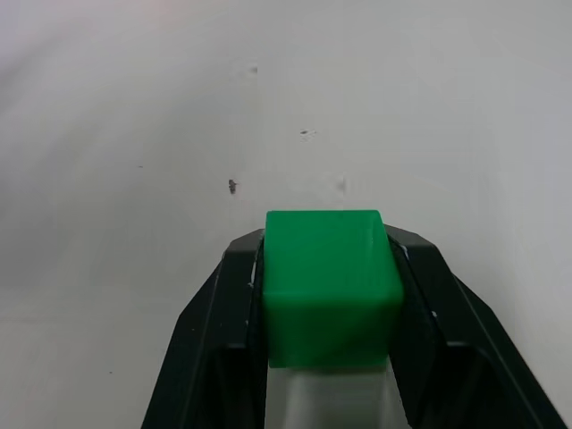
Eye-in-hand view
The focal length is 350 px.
What's the distance from my viewpoint to the green block (cm)? Round it.
7 centimeters
Width of the green block please. Give it in cm. Round it.
3 centimeters
